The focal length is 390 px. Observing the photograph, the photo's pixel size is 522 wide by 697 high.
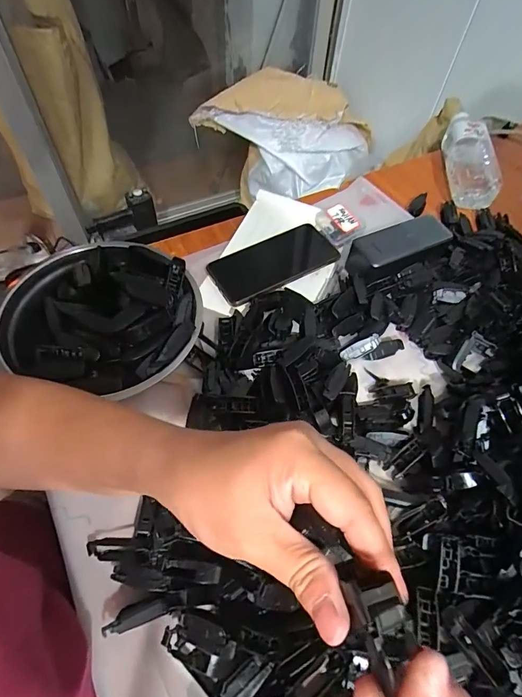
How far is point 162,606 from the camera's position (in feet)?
0.99

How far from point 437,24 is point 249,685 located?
5.403 ft

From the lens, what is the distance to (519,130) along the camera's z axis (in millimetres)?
696

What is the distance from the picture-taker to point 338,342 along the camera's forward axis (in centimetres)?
44.5

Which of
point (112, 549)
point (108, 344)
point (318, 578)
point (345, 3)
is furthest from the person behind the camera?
point (345, 3)

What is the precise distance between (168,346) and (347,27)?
1.14 meters

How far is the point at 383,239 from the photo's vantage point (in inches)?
19.40

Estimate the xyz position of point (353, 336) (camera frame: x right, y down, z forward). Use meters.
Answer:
(0.111, -0.015, 0.462)

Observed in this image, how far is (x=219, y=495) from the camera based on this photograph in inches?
6.89

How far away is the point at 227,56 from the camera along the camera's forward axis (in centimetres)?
118.6

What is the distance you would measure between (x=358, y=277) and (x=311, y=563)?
1.231 ft

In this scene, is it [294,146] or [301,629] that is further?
[294,146]

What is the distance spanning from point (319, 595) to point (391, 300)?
39.1 cm

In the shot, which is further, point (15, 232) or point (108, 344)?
point (15, 232)

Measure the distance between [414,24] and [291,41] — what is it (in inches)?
14.53

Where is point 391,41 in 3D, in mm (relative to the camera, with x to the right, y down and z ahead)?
(393, -925, 1164)

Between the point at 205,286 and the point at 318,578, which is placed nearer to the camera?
the point at 318,578

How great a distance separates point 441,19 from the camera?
1.19m

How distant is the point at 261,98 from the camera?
1.01 m

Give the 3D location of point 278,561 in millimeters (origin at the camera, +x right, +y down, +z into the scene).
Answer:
(8, 91, 164)

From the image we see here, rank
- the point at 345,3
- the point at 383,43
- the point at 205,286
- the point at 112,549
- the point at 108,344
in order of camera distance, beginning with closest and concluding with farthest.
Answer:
the point at 112,549
the point at 108,344
the point at 205,286
the point at 345,3
the point at 383,43

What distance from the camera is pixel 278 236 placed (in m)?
0.54

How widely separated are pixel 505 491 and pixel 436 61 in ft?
5.00
